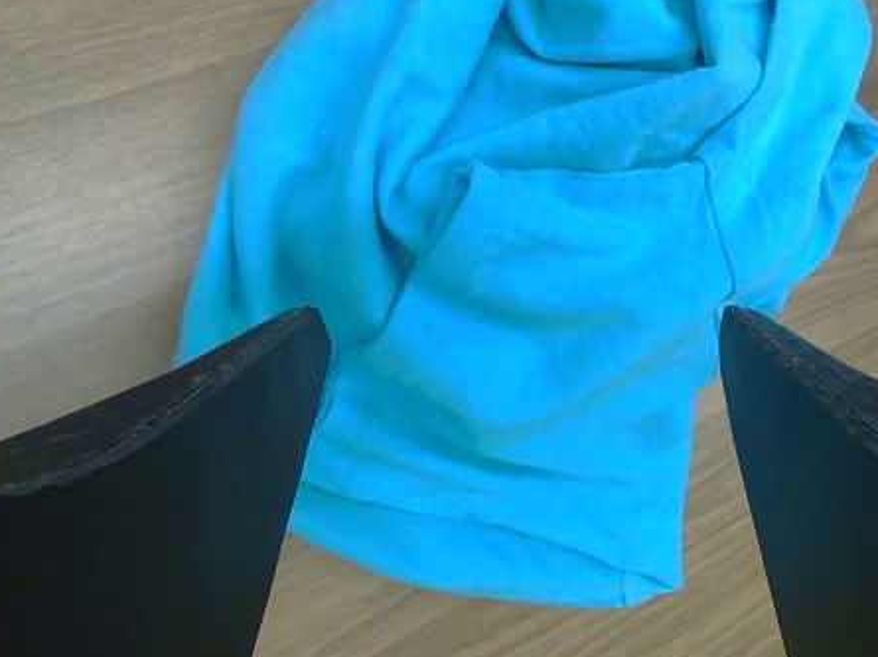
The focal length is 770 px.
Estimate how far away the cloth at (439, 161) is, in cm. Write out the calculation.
True span ≈ 18.0 cm
Edge pixels: (256, 78), (759, 307)
Span in pixels = √((759 − 256)² + (307 − 78)²) = 553 px
Depth = focal length × true span ÷ span in pixels = 770 × 18.0 ÷ 553 = 25.1 cm
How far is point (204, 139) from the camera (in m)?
0.25
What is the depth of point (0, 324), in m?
0.23
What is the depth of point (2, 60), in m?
0.23
